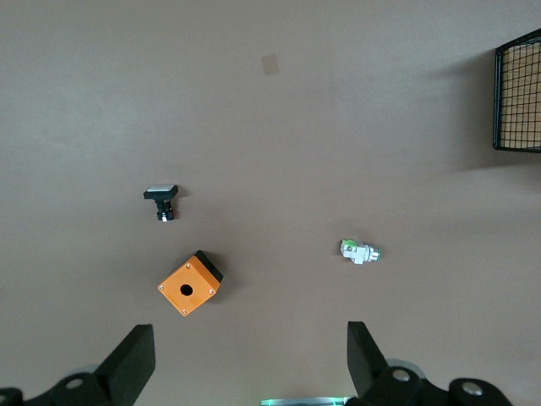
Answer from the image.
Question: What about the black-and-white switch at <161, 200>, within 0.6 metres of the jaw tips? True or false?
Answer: True.

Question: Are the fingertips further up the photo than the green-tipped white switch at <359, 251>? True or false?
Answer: False.

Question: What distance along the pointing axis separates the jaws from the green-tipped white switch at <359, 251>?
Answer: 38 centimetres.

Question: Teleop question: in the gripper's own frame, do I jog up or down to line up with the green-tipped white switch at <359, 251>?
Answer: Down.

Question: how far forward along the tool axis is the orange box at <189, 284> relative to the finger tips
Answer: 38 centimetres.

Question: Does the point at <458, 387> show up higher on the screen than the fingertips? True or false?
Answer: False.

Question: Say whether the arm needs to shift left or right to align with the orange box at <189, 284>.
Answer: Left.

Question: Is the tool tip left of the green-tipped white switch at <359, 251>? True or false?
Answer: True.

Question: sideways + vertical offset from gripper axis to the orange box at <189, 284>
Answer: Left 13 centimetres and down 10 centimetres.

